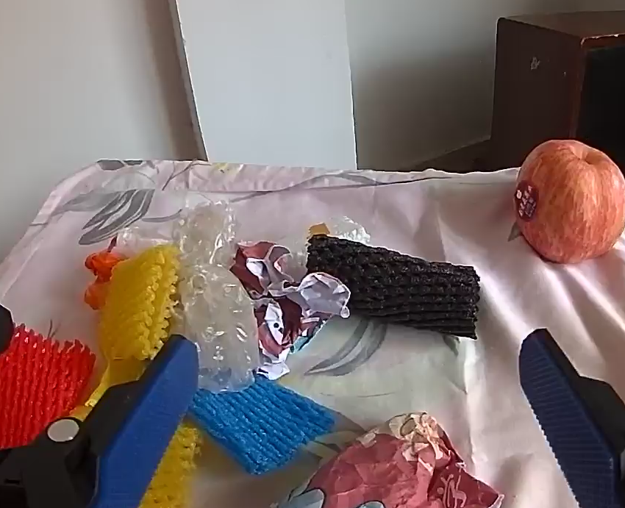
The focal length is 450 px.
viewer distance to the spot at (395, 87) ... 106.6 centimetres.
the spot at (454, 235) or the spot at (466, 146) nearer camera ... The spot at (454, 235).
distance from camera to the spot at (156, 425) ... 9.1 centimetres.
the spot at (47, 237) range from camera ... 36.5 centimetres.
